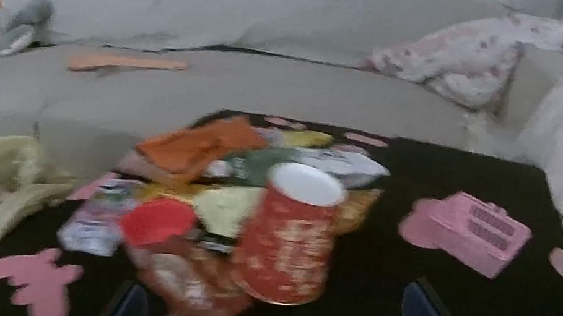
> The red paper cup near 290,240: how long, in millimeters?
Approximately 102 mm
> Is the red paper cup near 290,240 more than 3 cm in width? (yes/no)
Yes
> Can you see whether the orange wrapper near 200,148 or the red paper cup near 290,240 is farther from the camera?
The orange wrapper
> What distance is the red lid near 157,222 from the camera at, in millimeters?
Approximately 320 mm
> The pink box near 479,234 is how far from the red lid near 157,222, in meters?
Approximately 0.287 m
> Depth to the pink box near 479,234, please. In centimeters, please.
Approximately 31.2 cm
